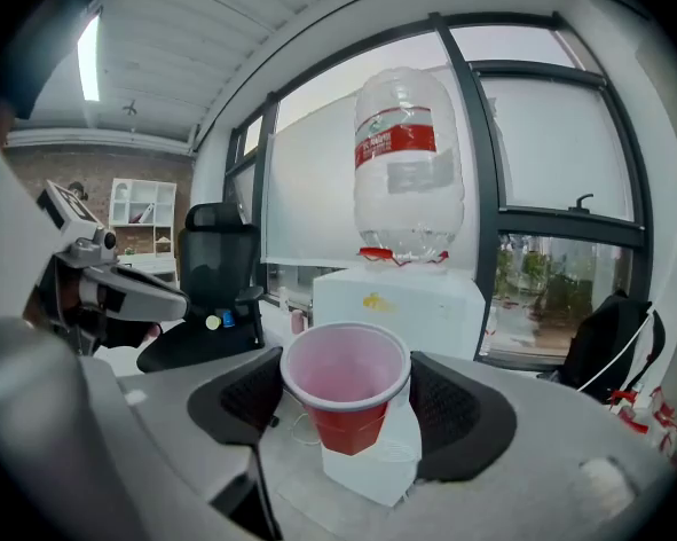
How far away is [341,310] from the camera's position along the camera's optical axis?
0.300 meters

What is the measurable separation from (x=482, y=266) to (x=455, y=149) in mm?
512

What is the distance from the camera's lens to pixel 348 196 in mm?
992

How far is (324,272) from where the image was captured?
1.178m

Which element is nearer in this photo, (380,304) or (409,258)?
(380,304)

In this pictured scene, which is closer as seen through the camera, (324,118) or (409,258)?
(409,258)

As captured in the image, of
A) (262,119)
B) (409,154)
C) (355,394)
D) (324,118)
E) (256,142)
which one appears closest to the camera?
(355,394)

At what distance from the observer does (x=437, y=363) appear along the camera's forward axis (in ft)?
0.218

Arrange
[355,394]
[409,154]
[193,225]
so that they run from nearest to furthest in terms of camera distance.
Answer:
1. [355,394]
2. [409,154]
3. [193,225]

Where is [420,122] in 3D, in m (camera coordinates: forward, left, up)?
(0.230, -0.142, 0.260)

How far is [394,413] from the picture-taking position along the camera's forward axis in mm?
285

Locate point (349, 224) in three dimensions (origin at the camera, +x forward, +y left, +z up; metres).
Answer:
(1.013, -0.068, 0.278)

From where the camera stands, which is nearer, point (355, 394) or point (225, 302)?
point (355, 394)

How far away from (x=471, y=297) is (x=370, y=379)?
0.181 meters

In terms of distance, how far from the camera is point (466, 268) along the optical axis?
648mm

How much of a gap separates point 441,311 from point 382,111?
36.3 cm

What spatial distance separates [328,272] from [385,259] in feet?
2.814

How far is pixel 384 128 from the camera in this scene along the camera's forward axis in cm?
25.8

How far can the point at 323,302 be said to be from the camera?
325mm

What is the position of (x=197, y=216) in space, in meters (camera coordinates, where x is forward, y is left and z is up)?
(0.819, 0.809, 0.312)

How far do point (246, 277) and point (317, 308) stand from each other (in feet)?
2.438

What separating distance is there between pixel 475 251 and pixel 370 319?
2.135 ft

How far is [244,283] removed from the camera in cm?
90.5
